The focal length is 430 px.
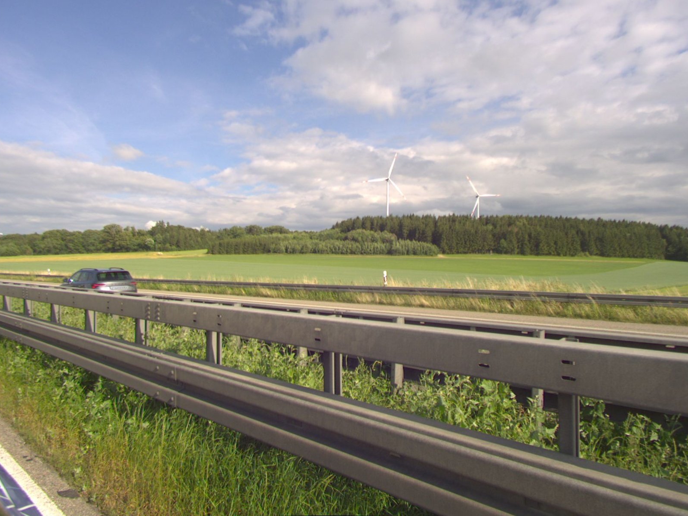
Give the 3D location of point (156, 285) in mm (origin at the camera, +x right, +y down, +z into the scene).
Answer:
(-5969, 864, 13496)

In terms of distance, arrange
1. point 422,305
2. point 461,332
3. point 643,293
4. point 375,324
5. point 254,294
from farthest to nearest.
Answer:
point 254,294, point 422,305, point 643,293, point 375,324, point 461,332

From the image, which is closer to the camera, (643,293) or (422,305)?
(643,293)

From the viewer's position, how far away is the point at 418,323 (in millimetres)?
12243

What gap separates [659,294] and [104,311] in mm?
14388

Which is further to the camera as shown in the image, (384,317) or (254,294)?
(254,294)

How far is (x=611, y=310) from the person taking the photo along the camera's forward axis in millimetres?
13311

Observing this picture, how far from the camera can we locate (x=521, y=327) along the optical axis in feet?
36.6

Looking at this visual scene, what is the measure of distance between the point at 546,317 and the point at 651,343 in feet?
15.9

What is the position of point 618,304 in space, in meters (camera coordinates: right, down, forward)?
(8.29, 1.35, 13.22)

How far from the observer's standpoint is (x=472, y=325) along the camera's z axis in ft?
37.9

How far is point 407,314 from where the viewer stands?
572 inches

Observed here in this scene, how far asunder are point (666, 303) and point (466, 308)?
583cm

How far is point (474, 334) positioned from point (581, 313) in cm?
537

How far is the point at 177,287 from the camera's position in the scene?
1425 centimetres

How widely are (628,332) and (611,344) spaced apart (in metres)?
2.10

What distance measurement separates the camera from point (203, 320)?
13.4 m

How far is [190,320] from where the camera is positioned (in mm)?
13473

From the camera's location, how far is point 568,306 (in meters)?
14.1

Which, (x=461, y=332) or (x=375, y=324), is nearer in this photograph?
(x=461, y=332)

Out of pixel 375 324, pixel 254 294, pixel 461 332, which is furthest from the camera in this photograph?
pixel 254 294

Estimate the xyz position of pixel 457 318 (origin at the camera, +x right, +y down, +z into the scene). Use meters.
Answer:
(3.49, 1.80, 13.29)

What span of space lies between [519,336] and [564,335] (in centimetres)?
111
